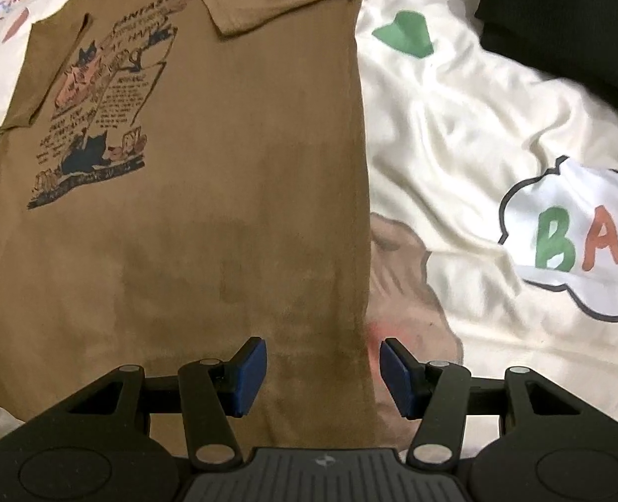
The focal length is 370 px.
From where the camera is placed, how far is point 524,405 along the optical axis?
0.067 m

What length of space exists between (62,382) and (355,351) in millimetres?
277

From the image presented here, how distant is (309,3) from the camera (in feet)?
0.914

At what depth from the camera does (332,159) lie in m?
0.239

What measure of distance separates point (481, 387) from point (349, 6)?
0.306 meters

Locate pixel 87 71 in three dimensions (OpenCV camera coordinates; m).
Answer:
(-0.283, -0.227, 0.368)

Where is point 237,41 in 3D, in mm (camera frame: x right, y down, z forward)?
(-66, -189, 292)

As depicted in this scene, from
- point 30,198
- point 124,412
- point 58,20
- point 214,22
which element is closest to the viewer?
point 124,412

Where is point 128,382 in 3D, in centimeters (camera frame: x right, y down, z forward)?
(-4.5, 3.2, 8.1)

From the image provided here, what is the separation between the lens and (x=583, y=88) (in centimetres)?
19.3

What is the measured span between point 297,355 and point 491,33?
27.1 centimetres

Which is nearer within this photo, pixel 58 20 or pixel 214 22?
pixel 214 22

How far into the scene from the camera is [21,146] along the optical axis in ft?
1.255

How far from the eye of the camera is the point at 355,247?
22.3cm

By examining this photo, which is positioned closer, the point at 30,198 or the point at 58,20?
the point at 30,198

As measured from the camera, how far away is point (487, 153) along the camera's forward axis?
211 millimetres

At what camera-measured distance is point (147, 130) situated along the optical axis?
300 mm

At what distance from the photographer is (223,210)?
25.7 centimetres

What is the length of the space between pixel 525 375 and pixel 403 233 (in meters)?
0.151

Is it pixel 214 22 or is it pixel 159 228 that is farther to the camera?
pixel 214 22

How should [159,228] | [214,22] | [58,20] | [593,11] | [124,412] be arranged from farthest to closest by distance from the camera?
[58,20]
[214,22]
[159,228]
[593,11]
[124,412]

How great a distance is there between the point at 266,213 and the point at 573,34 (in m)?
0.247

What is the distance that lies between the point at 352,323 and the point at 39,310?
0.314 metres
